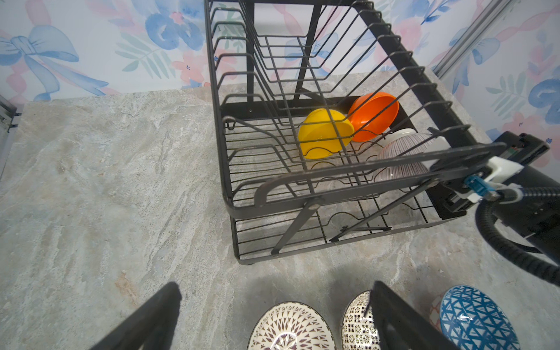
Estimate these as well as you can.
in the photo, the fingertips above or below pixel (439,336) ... above
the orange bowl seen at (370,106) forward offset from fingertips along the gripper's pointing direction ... 36.7 centimetres
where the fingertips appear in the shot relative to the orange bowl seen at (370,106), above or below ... below
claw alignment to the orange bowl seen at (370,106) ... right: 20.5 centimetres, up: 3.3 centimetres
